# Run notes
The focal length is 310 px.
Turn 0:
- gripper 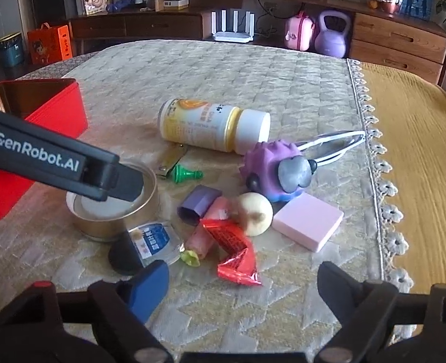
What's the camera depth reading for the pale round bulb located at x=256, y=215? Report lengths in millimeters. I'd say 215 millimeters.
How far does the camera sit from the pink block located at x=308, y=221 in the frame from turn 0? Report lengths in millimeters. 225 millimeters.
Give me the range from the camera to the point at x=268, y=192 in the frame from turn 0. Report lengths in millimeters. 229 millimeters from the camera.
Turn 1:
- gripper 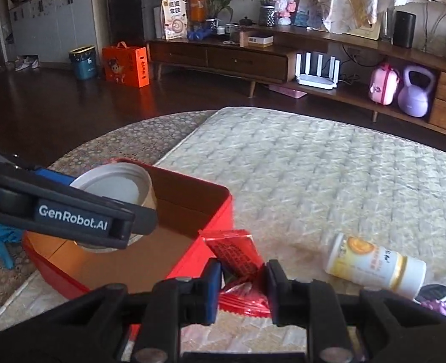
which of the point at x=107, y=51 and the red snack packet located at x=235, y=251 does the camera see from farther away The point at x=107, y=51 is the farther one.
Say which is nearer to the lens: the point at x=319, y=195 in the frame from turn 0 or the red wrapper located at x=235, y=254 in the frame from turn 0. That's the red wrapper located at x=235, y=254 in the frame from turn 0.
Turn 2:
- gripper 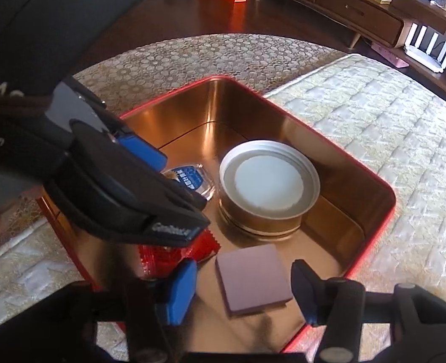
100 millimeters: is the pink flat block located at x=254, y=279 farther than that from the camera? Yes
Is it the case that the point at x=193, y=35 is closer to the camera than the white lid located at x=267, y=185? No
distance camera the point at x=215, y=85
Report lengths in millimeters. About 262 millimeters.
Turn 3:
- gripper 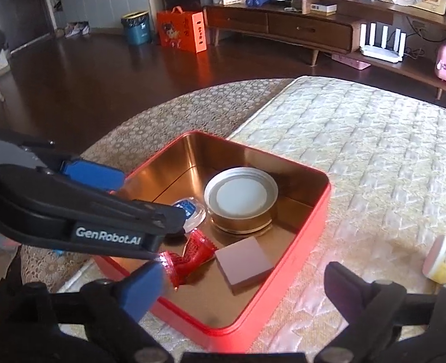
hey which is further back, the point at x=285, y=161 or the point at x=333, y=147 That would be the point at x=333, y=147.
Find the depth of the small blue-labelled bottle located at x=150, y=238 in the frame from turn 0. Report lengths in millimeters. Around 209 millimeters.
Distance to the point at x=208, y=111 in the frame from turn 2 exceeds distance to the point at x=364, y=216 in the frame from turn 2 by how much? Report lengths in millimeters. The point at x=208, y=111 in the frame from turn 2 sits 64 millimeters further back.
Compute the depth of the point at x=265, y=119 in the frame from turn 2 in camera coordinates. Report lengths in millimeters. Roughly 255 millimeters.
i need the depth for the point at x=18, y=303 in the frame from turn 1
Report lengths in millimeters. Looks like 290 millimeters.
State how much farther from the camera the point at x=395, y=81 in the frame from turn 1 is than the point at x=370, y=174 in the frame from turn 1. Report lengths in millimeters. By about 938 millimeters.
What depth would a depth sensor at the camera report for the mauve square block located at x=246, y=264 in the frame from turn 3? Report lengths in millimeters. Looks like 274 millimeters.
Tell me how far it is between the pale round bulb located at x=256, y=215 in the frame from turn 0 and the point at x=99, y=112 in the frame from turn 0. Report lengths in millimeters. Estimated: 282 millimeters.
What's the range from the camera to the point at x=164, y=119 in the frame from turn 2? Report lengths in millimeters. I'd say 253 millimeters.
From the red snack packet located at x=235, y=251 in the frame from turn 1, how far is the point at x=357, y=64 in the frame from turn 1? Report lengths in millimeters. I get 1942 millimeters.
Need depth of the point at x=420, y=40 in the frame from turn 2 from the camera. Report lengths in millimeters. Roughly 1324 millimeters from the viewpoint.
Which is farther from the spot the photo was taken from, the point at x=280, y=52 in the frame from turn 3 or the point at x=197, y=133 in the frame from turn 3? Probably the point at x=280, y=52 in the frame from turn 3.
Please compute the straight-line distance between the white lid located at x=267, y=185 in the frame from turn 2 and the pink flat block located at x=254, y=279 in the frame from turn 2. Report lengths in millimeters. The distance is about 72 millimeters.
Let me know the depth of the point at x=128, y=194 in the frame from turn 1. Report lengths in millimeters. Close to 225 millimeters.
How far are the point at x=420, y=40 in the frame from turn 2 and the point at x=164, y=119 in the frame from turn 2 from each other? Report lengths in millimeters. Approximately 1692 millimeters.
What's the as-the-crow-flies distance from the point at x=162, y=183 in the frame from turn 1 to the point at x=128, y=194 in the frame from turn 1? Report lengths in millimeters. The distance is about 173 millimeters.
